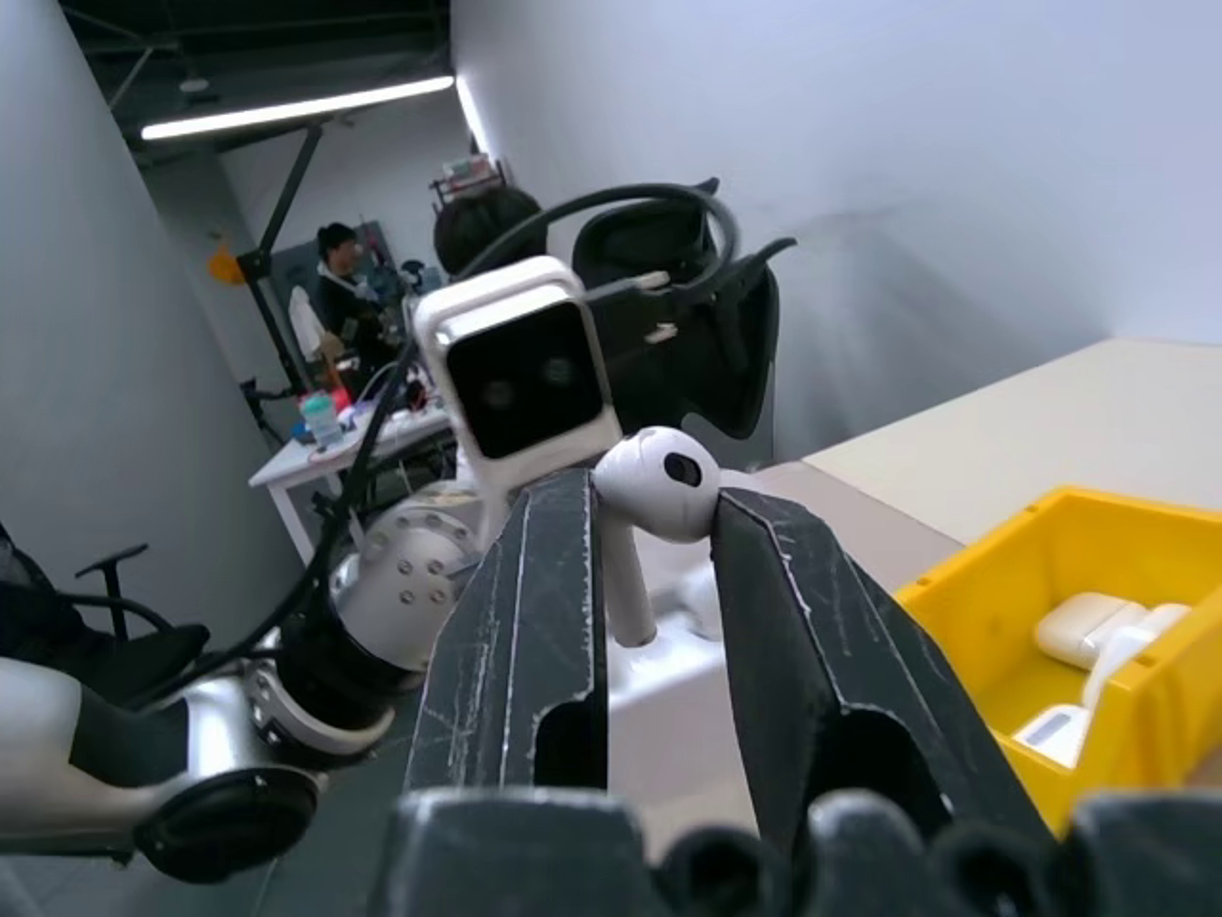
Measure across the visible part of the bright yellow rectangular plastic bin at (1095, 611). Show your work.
Physical span ≈ 13.6 cm
Edges: (1027, 507), (1196, 767)
Span in the image = √((1196 − 1027)² + (767 − 507)²) = 310 px
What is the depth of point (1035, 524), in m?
0.384
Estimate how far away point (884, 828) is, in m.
0.052
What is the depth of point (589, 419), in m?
0.218
